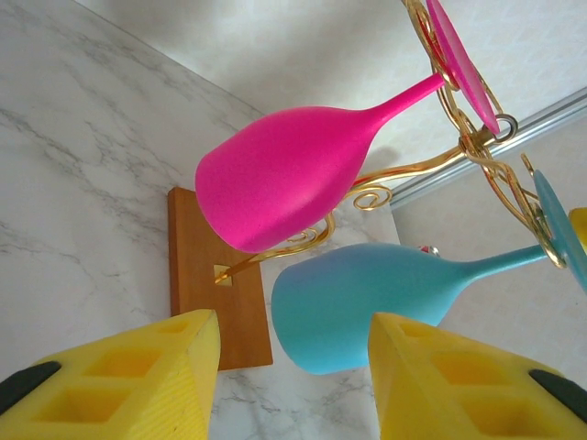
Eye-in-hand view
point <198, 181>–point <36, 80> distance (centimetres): 27.8
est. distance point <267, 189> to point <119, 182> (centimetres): 26.0
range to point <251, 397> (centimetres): 41.0
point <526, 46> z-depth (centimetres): 60.0
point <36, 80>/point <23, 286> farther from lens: point <36, 80>
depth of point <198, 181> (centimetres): 24.6
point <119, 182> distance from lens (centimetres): 40.2
